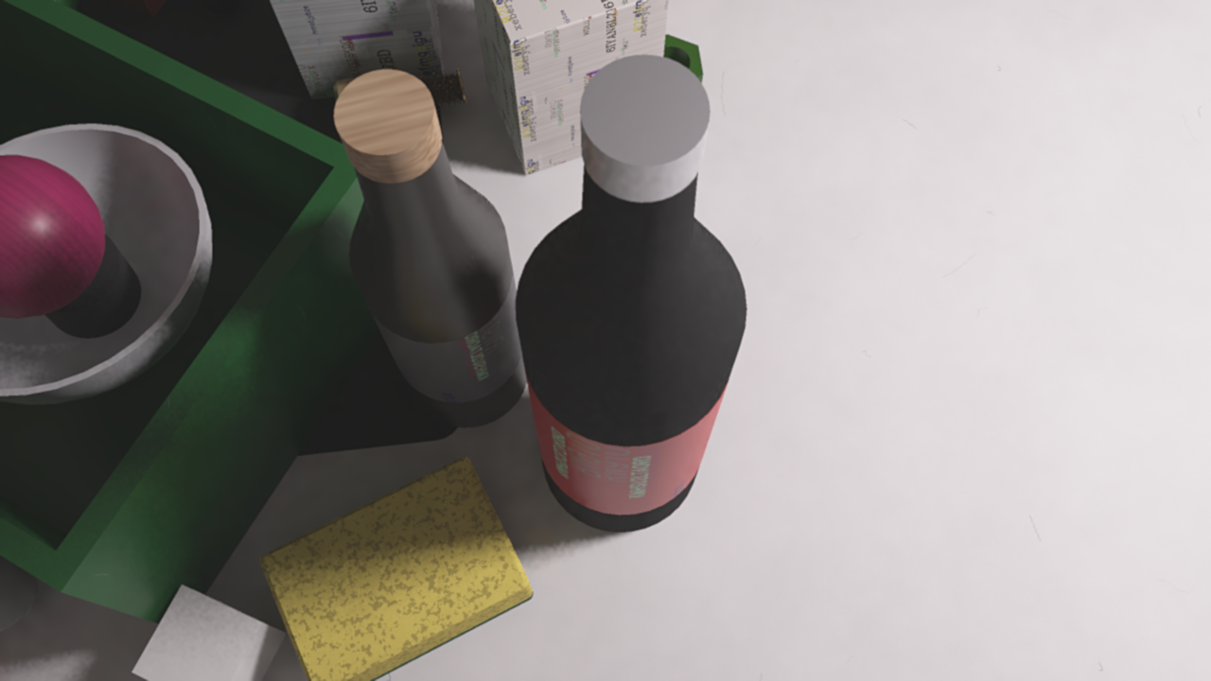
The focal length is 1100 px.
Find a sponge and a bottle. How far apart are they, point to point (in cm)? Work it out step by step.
Sponge: at (395, 577), depth ~ 47.3 cm
Bottle: at (429, 255), depth ~ 38.3 cm
Gap in the image plane ~ 13.4 cm
Depth gap = 47.3 - 38.3 = 9.0 cm
Distance = sqrt(gap in the image plane**2 + depth gap**2) = sqrt(13.4**2 + 9.0**2) = 16.1 cm
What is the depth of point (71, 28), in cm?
47.4
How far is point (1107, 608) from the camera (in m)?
0.51
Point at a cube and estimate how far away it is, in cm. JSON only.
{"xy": [208, 643], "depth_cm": 46.3}
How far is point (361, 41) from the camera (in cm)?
56.1
